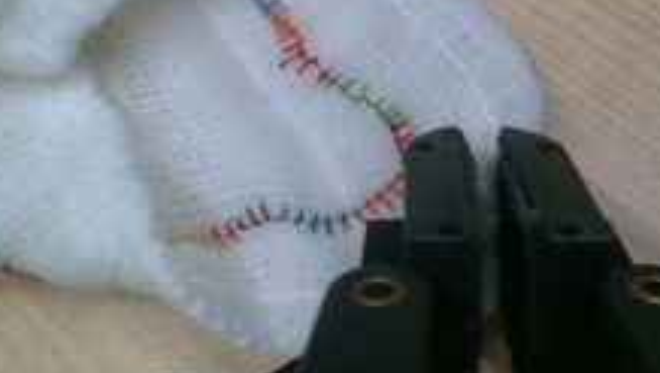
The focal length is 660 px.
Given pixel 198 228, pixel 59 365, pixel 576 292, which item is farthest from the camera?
pixel 59 365

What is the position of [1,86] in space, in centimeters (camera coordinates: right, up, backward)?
(-4.8, 1.5, -10.4)

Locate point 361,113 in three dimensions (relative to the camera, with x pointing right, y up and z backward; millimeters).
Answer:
(5, 11, -101)

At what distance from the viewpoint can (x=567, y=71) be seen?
0.118 metres

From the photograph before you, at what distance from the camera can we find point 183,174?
0.327ft

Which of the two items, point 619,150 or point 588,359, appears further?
point 619,150

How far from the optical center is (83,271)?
0.096m

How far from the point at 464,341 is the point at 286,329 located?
0.027 metres

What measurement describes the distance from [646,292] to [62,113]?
0.083m

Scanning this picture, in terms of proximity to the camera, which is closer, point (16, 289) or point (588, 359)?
point (588, 359)

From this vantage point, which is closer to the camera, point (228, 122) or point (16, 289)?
point (228, 122)

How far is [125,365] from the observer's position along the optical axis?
4.61 inches

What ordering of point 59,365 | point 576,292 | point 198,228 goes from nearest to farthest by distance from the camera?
1. point 576,292
2. point 198,228
3. point 59,365

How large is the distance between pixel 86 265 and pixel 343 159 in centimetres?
3.8

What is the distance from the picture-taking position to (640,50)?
0.382 ft

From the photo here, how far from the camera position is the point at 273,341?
90 millimetres

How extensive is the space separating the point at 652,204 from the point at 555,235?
0.161 ft

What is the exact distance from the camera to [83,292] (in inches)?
4.84

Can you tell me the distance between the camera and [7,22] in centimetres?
10.2

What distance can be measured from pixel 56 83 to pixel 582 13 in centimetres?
9.3

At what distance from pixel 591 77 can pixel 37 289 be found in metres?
0.106

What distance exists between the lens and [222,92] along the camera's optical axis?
0.106m

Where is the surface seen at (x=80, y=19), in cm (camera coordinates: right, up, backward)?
(-3.6, 2.5, -10.2)
